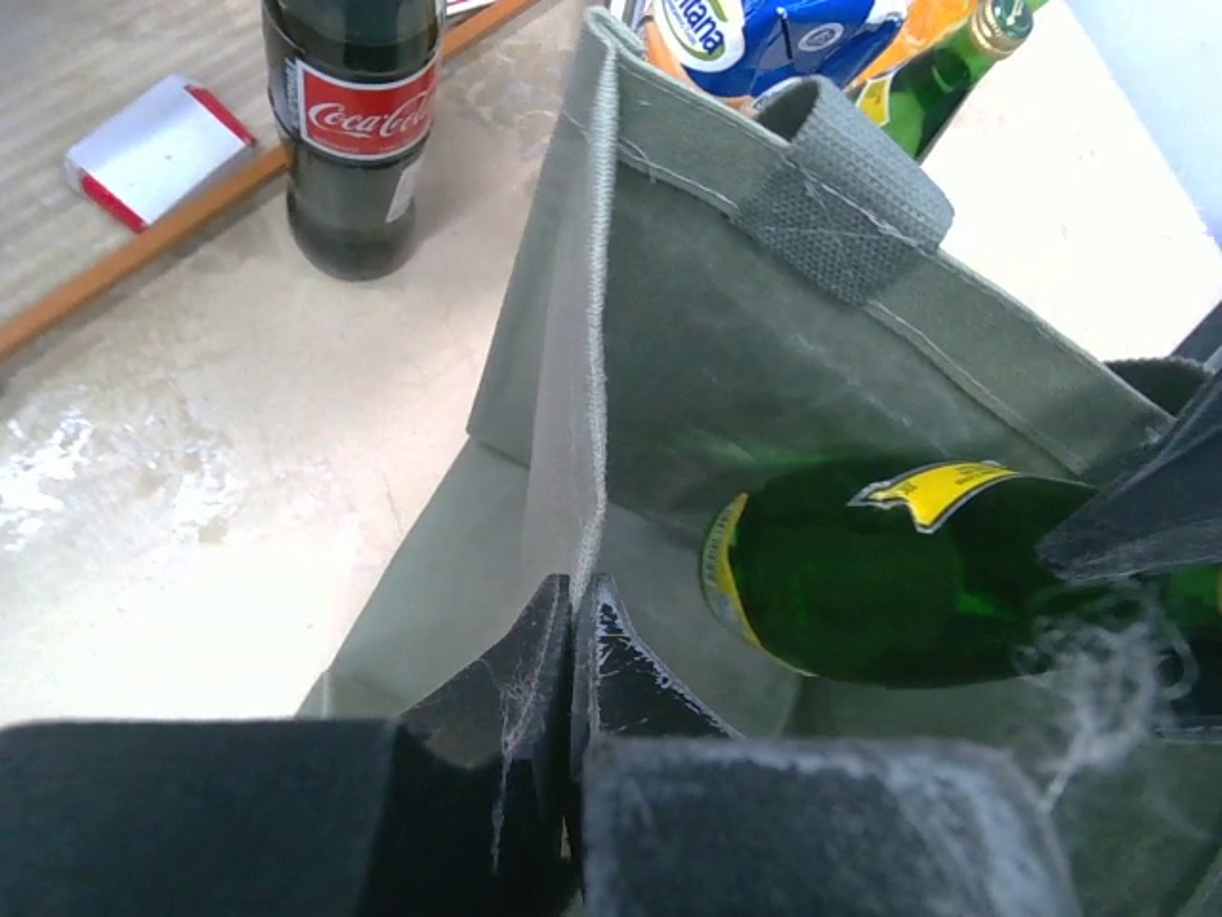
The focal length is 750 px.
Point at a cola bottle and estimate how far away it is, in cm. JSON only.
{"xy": [354, 65], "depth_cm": 24.9}
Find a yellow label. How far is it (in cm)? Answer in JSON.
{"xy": [940, 488], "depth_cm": 18.1}
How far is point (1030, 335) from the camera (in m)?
0.176
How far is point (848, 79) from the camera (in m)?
0.304
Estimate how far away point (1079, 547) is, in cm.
13.0
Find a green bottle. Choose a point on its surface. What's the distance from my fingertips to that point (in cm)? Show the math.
Where the fingertips would meet: pixel (579, 590), depth ≈ 14.8 cm
Green bottle: pixel (871, 572), depth ≈ 18.7 cm
Forward = object depth − fingertip depth = 18.7 − 14.8 = 3.9 cm
Right of the fingertips ≈ 7.2 cm
Down from the fingertips ≈ 0.2 cm
Total distance = √(forward² + right² + down²) = √(3.9² + 7.2² + 0.2²) = 8.2 cm
